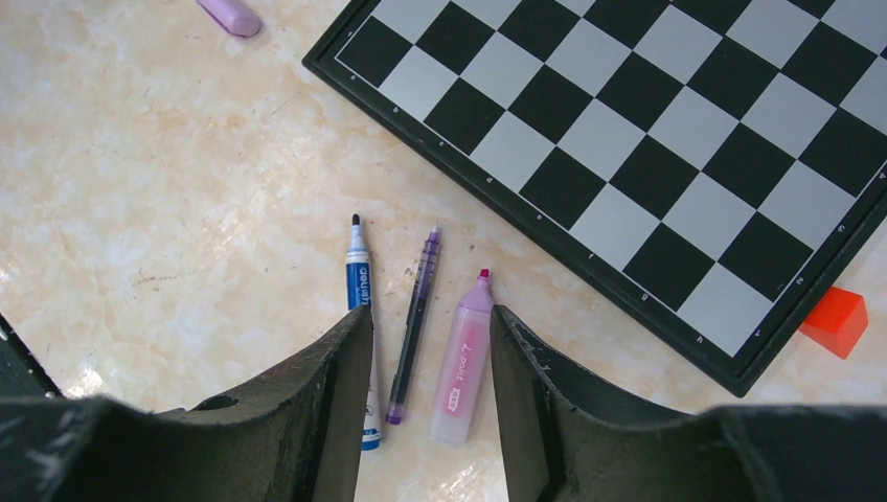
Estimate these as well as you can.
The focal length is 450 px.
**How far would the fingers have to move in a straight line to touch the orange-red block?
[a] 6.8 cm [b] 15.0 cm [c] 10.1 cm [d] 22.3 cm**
[d]

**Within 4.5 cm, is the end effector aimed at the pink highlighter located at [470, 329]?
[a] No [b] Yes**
[a]

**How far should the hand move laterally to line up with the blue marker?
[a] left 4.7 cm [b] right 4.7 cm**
[a]

